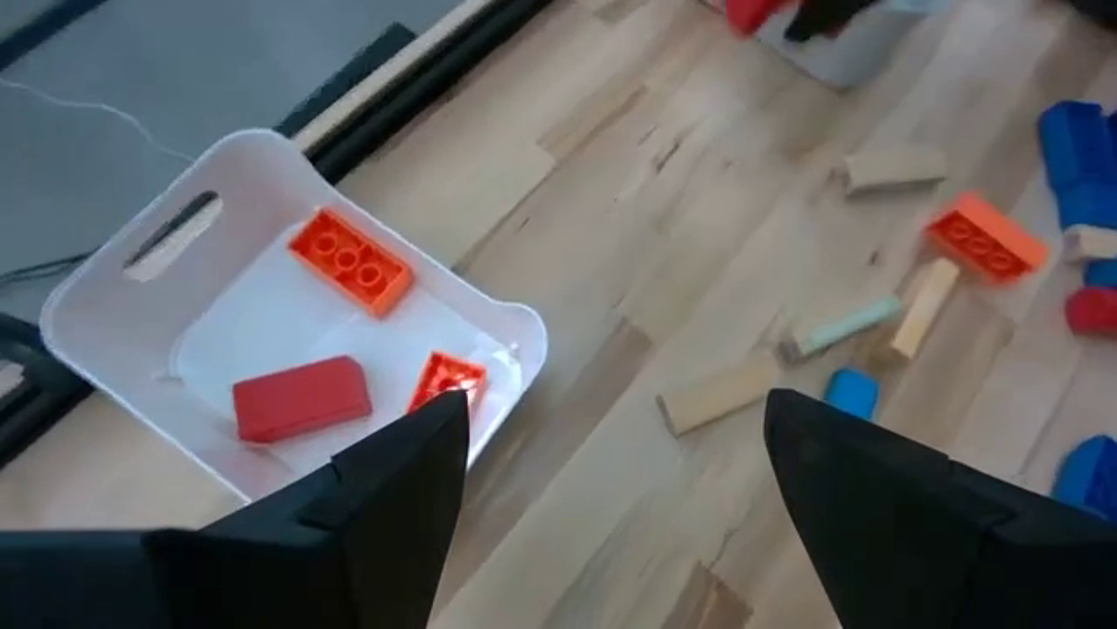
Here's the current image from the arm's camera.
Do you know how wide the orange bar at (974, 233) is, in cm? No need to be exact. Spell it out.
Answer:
Four centimetres
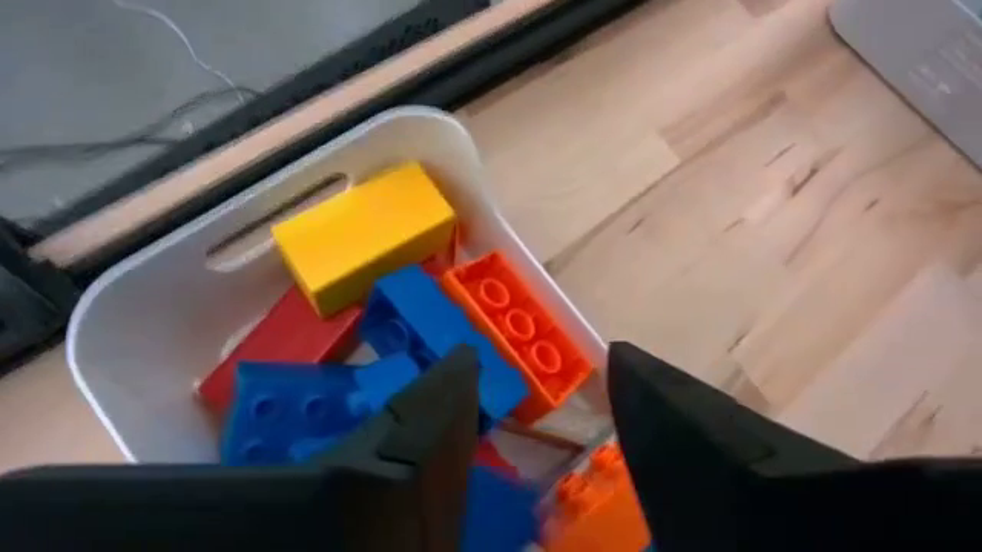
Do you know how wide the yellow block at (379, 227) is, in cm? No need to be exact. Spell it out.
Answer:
Three centimetres
